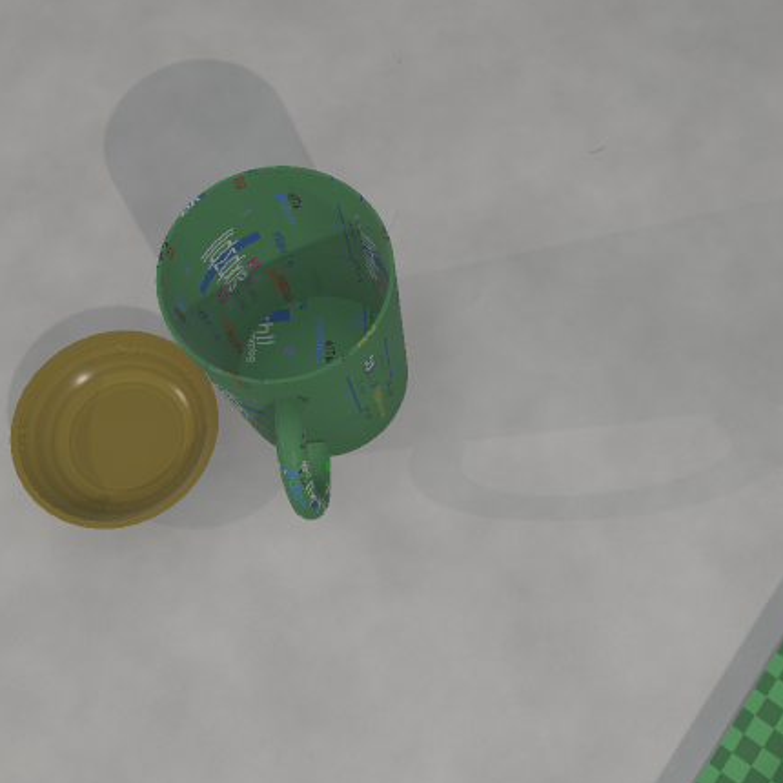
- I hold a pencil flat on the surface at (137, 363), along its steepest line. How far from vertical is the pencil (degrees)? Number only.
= 50
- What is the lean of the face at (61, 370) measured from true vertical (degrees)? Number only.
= 35
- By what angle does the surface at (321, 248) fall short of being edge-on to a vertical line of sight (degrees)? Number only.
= 1
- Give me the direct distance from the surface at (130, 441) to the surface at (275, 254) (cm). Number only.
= 10.3
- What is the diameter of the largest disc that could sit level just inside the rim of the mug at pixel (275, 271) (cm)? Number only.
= 7.7
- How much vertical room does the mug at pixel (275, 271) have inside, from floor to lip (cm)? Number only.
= 10.2
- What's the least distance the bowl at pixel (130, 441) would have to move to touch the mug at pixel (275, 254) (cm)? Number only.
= 0.6
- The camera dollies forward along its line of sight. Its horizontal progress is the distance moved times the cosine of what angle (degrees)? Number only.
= 71
